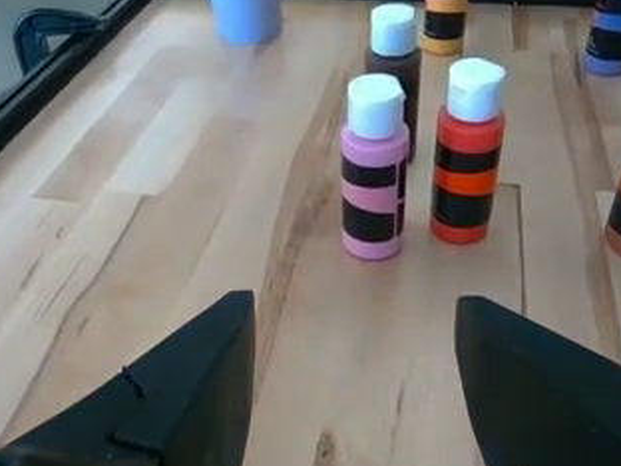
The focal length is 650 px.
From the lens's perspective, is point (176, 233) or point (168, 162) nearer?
point (176, 233)

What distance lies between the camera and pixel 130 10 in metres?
0.619

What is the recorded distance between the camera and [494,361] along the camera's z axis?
91mm

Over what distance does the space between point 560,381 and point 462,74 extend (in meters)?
0.256

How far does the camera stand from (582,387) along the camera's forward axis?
0.240 ft

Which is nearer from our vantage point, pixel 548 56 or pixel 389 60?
pixel 389 60

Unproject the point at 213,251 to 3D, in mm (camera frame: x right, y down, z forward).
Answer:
(-55, 10, 368)

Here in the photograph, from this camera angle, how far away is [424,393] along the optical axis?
0.960ft

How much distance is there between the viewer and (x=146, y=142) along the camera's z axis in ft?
1.491

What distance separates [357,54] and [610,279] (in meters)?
0.291

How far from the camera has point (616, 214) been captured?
0.346 m

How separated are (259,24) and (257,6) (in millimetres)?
17

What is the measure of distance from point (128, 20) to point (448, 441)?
50.6cm

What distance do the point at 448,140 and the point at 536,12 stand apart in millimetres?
332

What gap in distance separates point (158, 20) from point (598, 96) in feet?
1.310

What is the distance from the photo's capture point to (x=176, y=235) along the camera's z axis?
0.380m

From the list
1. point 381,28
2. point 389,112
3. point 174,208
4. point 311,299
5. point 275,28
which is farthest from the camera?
point 275,28

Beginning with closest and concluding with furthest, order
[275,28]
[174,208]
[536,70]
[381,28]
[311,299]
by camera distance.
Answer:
[311,299] < [381,28] < [174,208] < [536,70] < [275,28]

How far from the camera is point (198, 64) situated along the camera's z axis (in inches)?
21.30

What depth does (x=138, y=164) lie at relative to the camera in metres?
0.436

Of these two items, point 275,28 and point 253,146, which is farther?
point 275,28

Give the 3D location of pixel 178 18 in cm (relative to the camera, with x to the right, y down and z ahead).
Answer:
(-12.9, -20.8, 61.4)

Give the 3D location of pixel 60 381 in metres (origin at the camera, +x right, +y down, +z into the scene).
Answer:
(-0.119, 0.070, 0.306)
